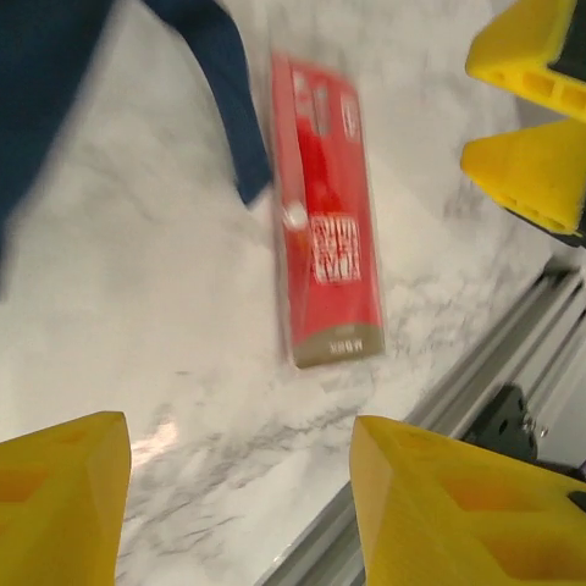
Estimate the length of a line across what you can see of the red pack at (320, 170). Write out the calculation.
Real span ≈ 16.4 cm
Opposite edges: (311, 63), (336, 360)
Apparent span = √((336 - 311)² + (360 - 63)²) = 298 px
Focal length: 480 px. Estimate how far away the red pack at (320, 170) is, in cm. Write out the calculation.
Distance from the camera = focal length × real span / apparent span = 480 × 16.4 / 298 = 26.4 cm
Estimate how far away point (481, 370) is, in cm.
36.7
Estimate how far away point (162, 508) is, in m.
0.19
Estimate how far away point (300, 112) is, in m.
0.25
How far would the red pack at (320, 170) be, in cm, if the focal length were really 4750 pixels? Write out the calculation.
Distance from the camera = focal length × real span / apparent span = 4750 × 16.4 / 298 = 261.4 cm
